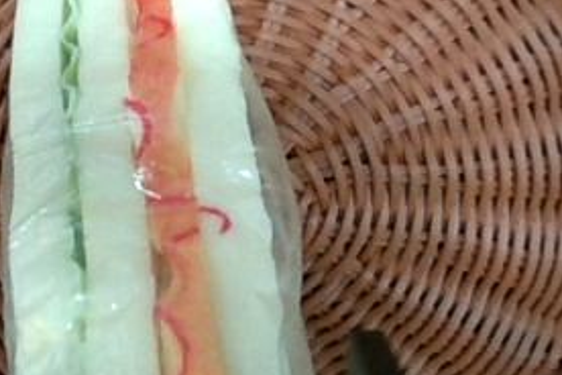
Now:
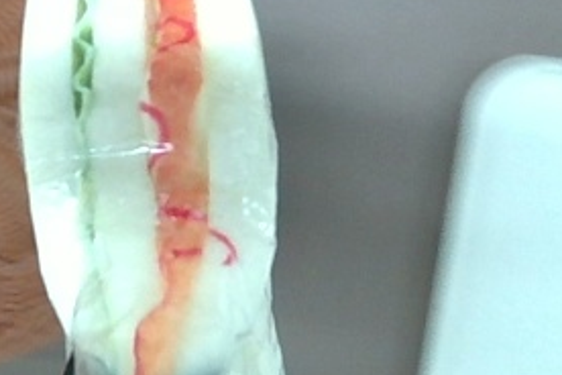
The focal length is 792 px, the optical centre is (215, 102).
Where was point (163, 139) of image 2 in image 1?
moved
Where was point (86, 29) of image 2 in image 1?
moved
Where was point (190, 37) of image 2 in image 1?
moved
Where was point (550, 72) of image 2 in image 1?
out of view
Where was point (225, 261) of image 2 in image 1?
moved
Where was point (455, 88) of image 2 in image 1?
out of view
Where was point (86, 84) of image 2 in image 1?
moved
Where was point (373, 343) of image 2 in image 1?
out of view
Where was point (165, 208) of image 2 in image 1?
moved
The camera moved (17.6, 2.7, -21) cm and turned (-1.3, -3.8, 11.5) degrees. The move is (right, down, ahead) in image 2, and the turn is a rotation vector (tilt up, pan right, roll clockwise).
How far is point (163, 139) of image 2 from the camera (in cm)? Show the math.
In image 1: it moved, so can't triangulate
Depth by eye ≈ 14.1 cm
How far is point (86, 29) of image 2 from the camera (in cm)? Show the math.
In image 1: it moved, so can't triangulate
Depth by eye ≈ 15.0 cm
